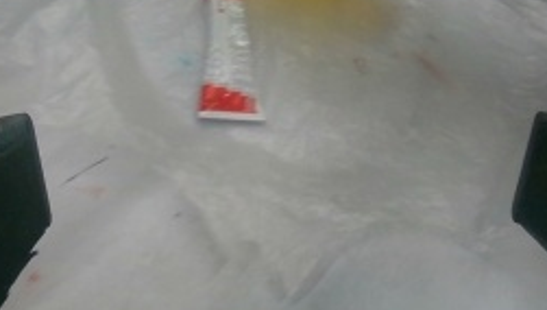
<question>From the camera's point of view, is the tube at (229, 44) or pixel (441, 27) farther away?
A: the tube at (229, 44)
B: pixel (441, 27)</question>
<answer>B</answer>
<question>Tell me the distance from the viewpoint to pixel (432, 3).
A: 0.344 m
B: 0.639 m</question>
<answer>A</answer>
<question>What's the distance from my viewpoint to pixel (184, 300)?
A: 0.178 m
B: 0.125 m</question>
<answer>A</answer>
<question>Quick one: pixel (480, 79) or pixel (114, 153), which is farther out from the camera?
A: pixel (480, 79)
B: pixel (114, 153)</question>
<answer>A</answer>
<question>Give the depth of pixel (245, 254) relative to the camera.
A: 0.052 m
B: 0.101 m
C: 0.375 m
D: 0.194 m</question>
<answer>D</answer>
